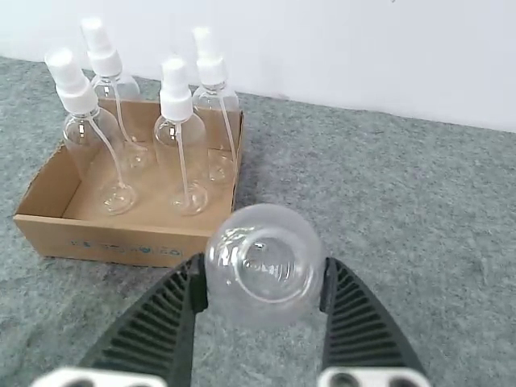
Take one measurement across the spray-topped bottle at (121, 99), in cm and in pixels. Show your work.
Real size ≈ 14.5 cm
Edge pixels: (84, 19), (149, 161)
Size in pixels = sqrt((149 - 84)^2 + (161 - 19)^2) = 156 px
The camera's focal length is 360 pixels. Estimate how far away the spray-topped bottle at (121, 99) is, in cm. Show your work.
Distance from the camera = focal length * real size / size in pixels = 360 * 14.5 / 156 = 33.5 cm
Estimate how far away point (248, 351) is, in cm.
26.4
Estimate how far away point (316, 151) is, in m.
0.41
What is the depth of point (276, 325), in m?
0.13
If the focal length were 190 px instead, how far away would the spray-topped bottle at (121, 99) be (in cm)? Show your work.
Distance from the camera = focal length * real size / size in pixels = 190 * 14.5 / 156 = 17.7 cm
